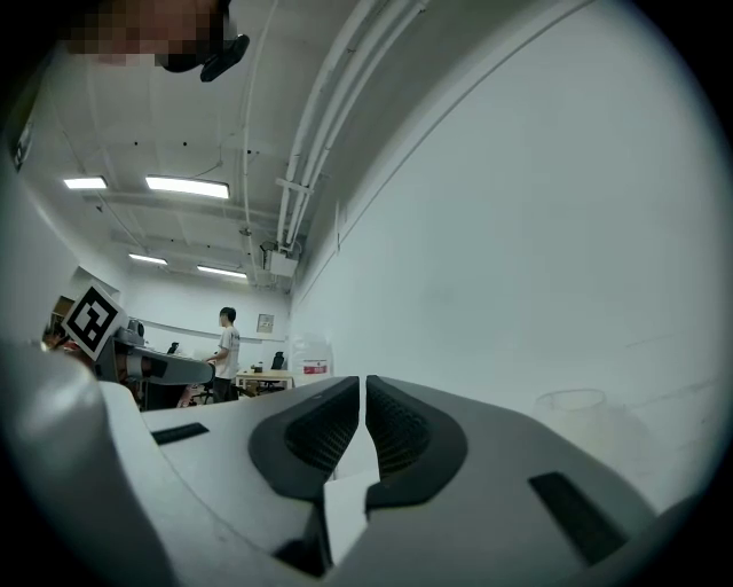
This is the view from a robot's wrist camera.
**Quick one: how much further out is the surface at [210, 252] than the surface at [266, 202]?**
It's 0.88 metres farther away.

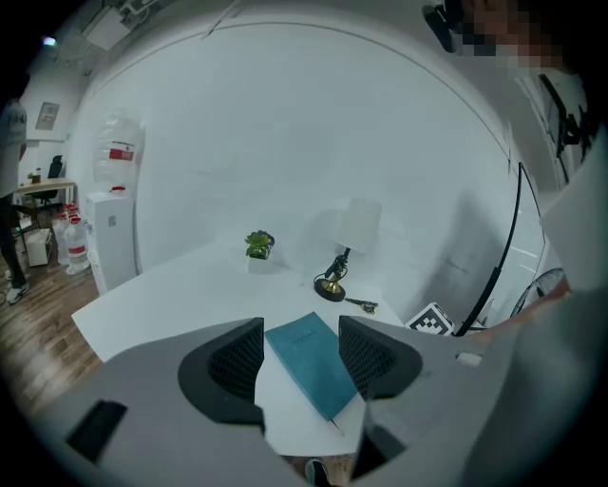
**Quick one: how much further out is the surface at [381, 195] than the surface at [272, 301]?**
It's 0.16 metres farther away.

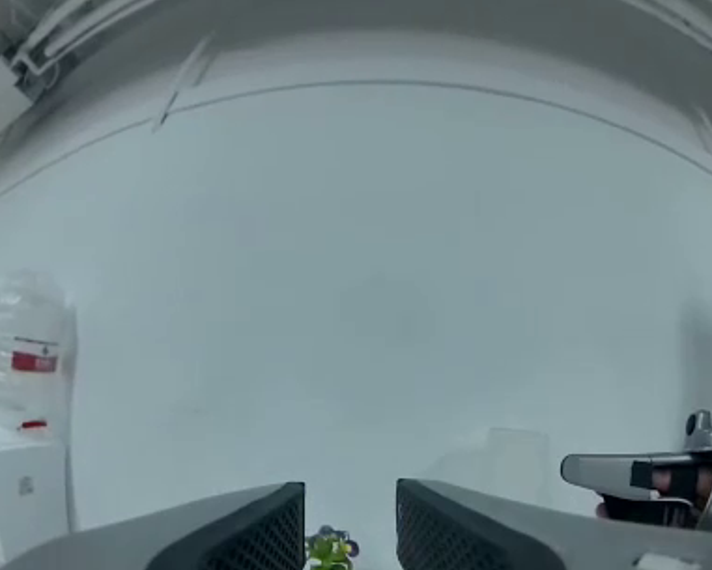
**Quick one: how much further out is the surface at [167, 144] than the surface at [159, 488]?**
It's 0.42 metres farther away.

